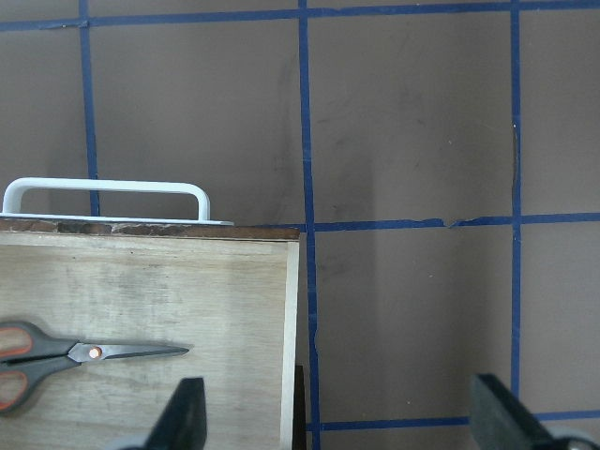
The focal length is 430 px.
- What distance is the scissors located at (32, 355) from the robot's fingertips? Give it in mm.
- Close to 320 mm.
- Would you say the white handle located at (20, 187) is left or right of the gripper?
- It's left for the white handle located at (20, 187).
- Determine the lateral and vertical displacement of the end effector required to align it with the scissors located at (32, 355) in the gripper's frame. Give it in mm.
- Go 240 mm left and 70 mm down.
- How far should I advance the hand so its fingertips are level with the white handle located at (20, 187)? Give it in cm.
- Approx. 20.0 cm.
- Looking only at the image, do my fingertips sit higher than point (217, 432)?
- Yes.
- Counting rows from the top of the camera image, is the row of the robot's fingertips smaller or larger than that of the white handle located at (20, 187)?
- The row number is larger for the robot's fingertips.
